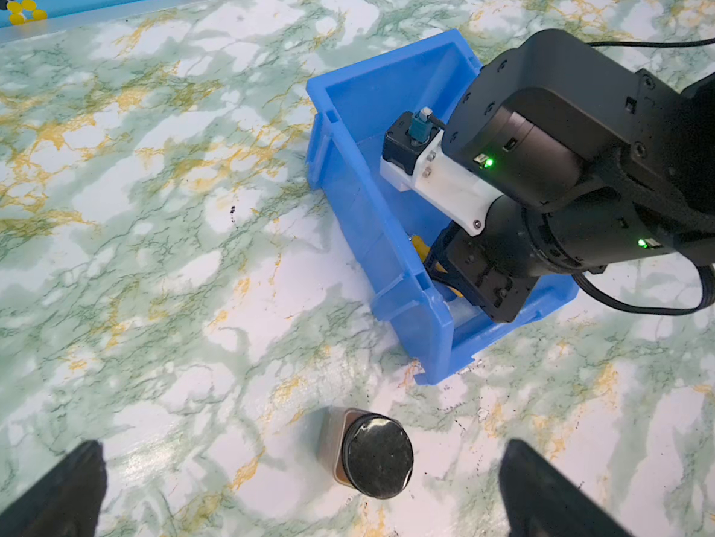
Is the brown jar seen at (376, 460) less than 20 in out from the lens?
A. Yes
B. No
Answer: A
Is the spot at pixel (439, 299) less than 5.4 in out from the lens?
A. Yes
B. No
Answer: B
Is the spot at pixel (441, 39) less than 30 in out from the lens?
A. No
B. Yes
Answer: B
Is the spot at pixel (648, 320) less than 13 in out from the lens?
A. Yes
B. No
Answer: B
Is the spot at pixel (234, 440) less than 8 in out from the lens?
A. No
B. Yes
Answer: A
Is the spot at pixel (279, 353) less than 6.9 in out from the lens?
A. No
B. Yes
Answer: A
